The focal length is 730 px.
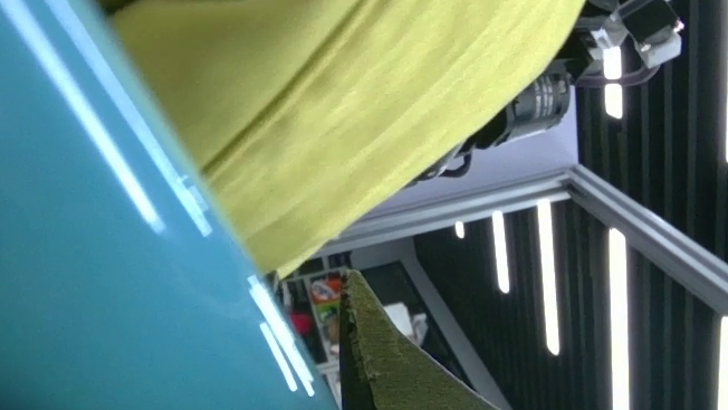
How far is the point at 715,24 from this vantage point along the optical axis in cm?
241.9

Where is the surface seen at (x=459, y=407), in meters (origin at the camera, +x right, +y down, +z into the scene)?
(0.009, 0.020, 0.074)

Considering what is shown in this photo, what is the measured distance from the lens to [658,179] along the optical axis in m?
3.020

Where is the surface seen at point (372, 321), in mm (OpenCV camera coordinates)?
(1, 17, 107)

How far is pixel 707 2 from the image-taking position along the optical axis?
7.952 feet

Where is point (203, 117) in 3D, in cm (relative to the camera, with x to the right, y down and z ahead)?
(-2.1, -1.1, 9.2)

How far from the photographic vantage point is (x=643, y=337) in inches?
126.98

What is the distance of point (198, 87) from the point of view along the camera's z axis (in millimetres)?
91

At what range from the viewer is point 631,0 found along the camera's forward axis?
1.135ft

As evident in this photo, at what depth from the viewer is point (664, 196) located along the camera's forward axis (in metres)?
2.996

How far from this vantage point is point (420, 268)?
4048 millimetres

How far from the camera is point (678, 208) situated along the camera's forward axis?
292.8 cm
